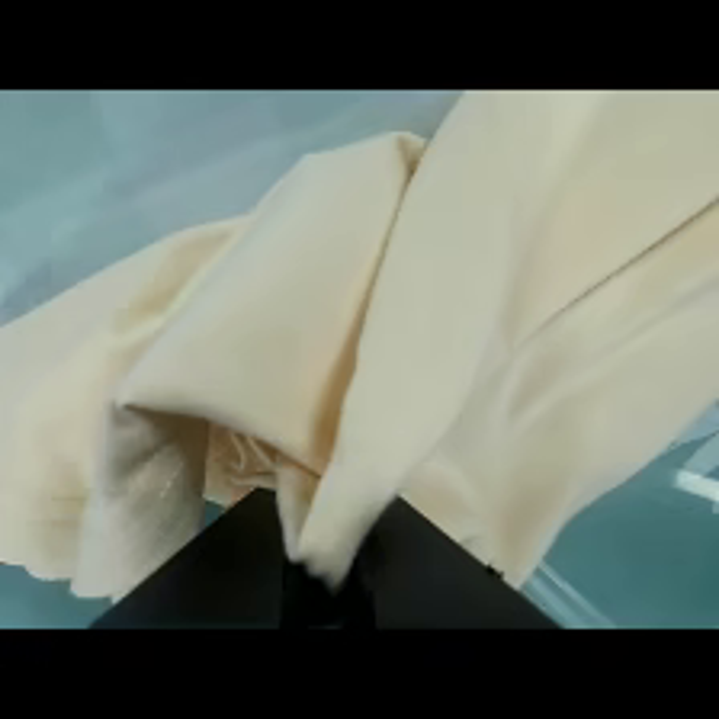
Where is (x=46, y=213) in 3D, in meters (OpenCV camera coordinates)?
(-0.067, -0.037, 0.180)

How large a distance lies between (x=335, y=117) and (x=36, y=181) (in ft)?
0.242

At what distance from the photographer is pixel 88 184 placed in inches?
7.12

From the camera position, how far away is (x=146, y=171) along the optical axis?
0.603 ft

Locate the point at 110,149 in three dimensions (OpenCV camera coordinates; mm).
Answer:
(-52, -52, 180)

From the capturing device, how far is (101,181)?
18.1 centimetres

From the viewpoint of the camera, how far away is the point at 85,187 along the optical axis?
0.593ft

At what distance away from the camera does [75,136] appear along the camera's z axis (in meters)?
0.177

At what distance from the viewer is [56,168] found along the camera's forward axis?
0.178m

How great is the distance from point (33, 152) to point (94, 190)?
1.5 centimetres

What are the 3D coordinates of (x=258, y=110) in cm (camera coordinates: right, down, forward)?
(-1.9, -6.4, 18.9)

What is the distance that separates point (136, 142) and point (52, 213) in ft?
0.084

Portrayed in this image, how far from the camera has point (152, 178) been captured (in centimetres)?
18.5

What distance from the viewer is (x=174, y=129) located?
18.3 cm

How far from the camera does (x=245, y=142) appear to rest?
0.189m
